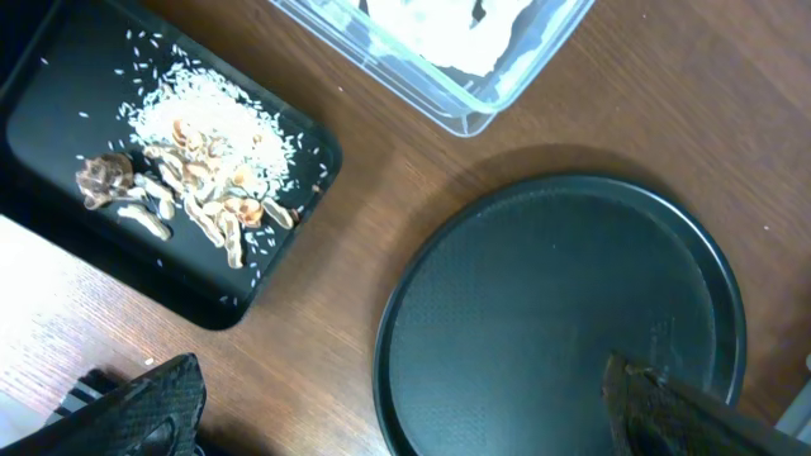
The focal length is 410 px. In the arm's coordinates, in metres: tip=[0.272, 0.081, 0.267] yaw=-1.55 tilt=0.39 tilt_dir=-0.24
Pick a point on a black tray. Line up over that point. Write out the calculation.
Black tray: at (573, 271)
Going straight down, the gripper lands at: (373, 240)
Offset right in the picture ≈ 0.190 m
Offset up in the picture ≈ -0.030 m
Picture right, in the arm's axes = (cos(yaw), sin(yaw)) = (cos(-1.55), sin(-1.55)) = (0.021, -1.000)
Picture up, in the arm's axes = (-sin(yaw), cos(yaw)) = (1.000, 0.021)
Move = offset right × picture right + offset up × picture up = 0.190 × (0.021, -1.000) + (-0.030) × (1.000, 0.021) = (-0.026, -0.191) m
Target = tip + move = (0.272, 0.081) + (-0.026, -0.191) = (0.246, -0.110) m
Distance to move = √((-0.026)² + (-0.191)²) = 0.193 m
Lined up to begin with (within 0.02 m)? 0.193 ≥ 0.02, so no
